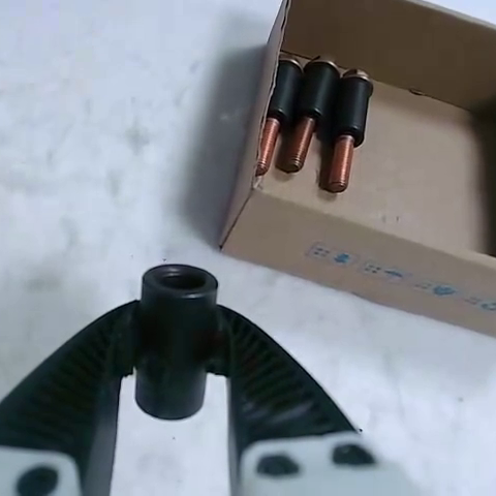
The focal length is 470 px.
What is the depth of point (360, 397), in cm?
19.3
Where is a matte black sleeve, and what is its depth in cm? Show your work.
Location: (176, 363)
Opposite edges: (177, 420), (184, 264)
Apparent size = √((184 - 177)² + (420 - 264)²) = 156 px
True size ≈ 4.3 cm
Depth = focal length · true size / apparent size = 470 · 4.3 / 156 = 13.0 cm
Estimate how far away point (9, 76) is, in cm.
23.5
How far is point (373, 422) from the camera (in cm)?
18.9
